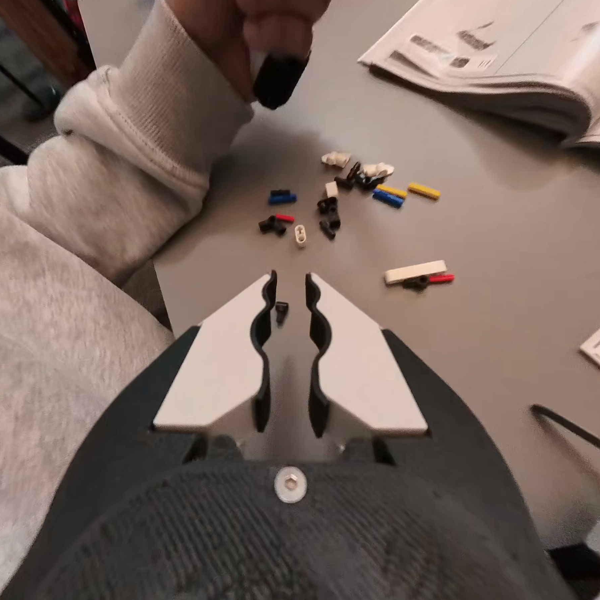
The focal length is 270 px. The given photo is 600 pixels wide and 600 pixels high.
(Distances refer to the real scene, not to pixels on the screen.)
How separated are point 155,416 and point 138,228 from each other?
19.7 cm

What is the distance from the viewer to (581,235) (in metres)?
0.180

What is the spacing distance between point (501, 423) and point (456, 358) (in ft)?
0.131

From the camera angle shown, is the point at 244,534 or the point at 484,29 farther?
the point at 484,29

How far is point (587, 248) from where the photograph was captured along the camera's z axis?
0.177m

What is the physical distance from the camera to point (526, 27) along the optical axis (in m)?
0.208

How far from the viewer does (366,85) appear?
24.6cm

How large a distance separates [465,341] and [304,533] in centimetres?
16.6

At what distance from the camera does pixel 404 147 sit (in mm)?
221

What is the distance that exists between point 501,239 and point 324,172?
0.140 m

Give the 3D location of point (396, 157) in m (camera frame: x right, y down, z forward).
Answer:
(0.078, -0.116, 0.220)

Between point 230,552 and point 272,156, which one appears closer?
point 230,552

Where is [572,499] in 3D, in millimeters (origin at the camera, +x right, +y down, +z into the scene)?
(139, 103, 144)

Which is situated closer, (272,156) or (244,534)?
(244,534)

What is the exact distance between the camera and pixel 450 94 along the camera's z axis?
221 mm

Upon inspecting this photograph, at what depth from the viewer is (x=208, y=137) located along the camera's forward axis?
7.60 inches

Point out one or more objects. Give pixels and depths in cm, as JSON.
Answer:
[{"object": "grey desk", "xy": [492, 255], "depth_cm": 18.6}]

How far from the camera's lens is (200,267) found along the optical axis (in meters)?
0.221
